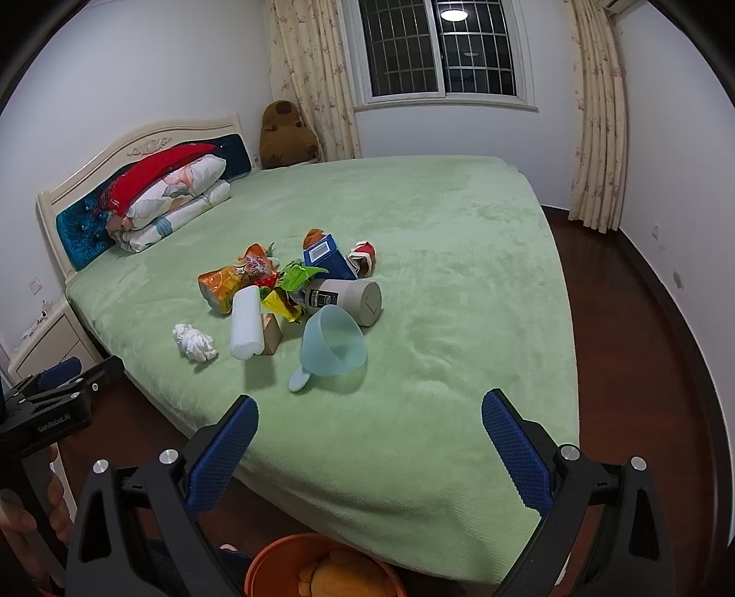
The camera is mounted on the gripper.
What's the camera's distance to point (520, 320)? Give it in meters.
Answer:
Approximately 0.303 meters.
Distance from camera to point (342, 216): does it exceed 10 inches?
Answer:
yes
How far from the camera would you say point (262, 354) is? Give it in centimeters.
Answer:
Somewhere near 30.3 centimeters.
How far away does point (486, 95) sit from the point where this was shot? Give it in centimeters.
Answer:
Looks like 160.8 centimeters.
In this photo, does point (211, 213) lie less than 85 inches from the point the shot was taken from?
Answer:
yes
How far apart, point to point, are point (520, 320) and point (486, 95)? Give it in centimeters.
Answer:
The distance is about 237.0 centimeters.
